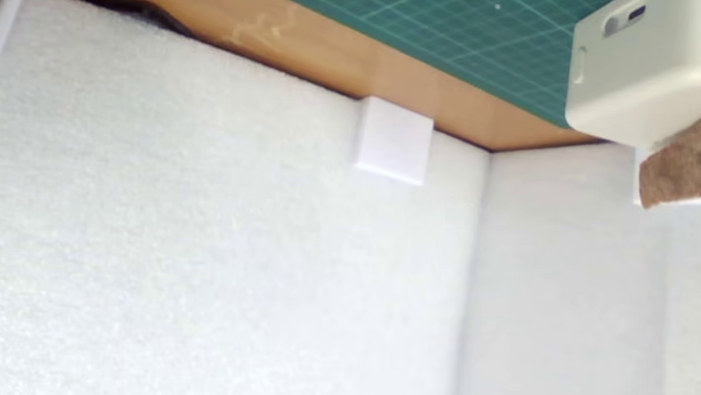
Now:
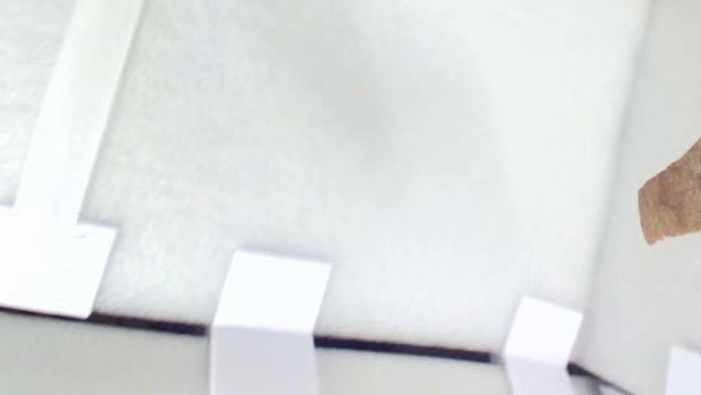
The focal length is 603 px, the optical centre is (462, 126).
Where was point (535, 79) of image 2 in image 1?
[368, 312]
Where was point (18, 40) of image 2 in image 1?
out of view
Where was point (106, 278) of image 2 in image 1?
out of view
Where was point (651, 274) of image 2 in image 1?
out of view
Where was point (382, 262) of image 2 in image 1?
out of view
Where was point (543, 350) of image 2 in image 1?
out of view
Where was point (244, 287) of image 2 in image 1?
out of view
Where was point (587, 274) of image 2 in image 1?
out of view
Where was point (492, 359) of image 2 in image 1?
out of view
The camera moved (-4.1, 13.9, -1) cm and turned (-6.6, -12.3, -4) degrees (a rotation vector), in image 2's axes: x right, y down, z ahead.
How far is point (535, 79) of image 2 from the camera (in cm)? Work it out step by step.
In image 1: (368, 312)
Lens distortion: small
Without the rotation = (368, 312) rotated by (6.6, 12.3, 4) degrees = (489, 234)
Disparity in y = 234 - 79 = 155 px
Pixels from centre = 234 - 126 = 108 px
Depth = (focal length * move down - pixels from centre * move ahead) / disparity = (603 * 13.9 - 108 * (-1)) / 155 = (8381.7 - (-108)) / 155 = 8489.7 / 155 = 54.8 cm
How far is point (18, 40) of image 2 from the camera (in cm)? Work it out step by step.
In image 1: out of view, so can't triangulate
Depth: about 36.8 cm
